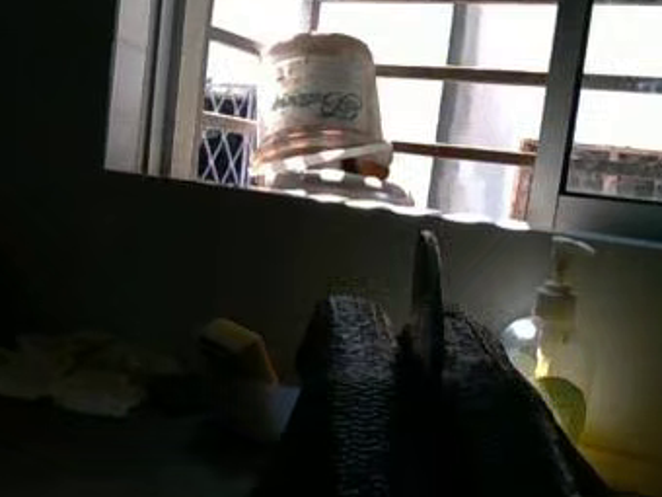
Operator: How far away from the viewer does the surface at (275, 160) sit? A rough figure will do.
Robot: 990mm
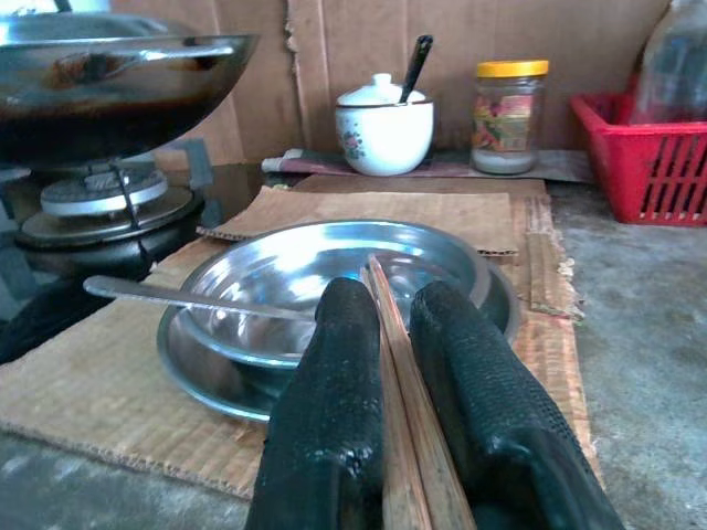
Operator: How far away from the viewer does the chopsticks at pixel (389, 332) sit? A rough figure will do.
Robot: 99mm
